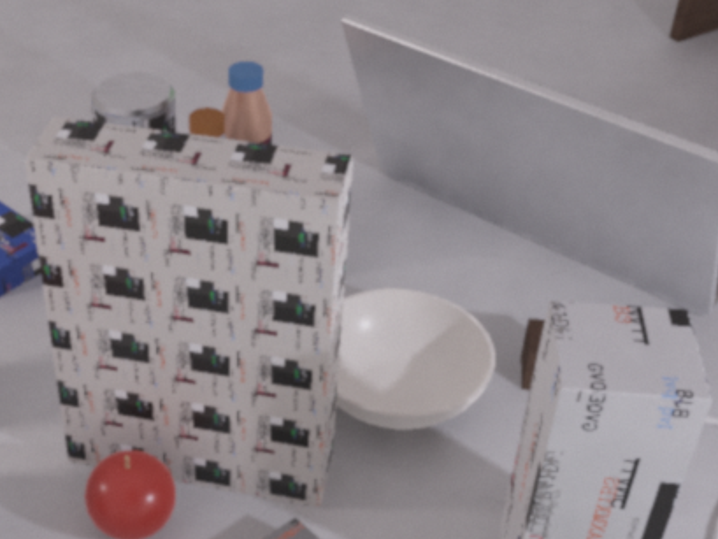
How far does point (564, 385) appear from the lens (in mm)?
656

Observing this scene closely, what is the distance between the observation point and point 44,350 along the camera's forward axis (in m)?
0.949

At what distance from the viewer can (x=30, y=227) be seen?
3.366 ft

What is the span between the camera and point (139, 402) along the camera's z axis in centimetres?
80.6

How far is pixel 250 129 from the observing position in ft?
3.380

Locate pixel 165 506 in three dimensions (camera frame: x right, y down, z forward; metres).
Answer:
(-0.128, 0.157, 0.787)

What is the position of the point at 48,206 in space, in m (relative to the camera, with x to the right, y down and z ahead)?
(-0.186, -0.038, 0.713)

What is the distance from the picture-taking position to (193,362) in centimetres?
77.3

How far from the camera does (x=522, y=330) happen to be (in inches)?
39.48

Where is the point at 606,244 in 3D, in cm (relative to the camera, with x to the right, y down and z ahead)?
(20.4, -2.0, 103.0)

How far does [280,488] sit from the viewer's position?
2.740ft

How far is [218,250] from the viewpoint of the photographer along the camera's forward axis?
712 mm
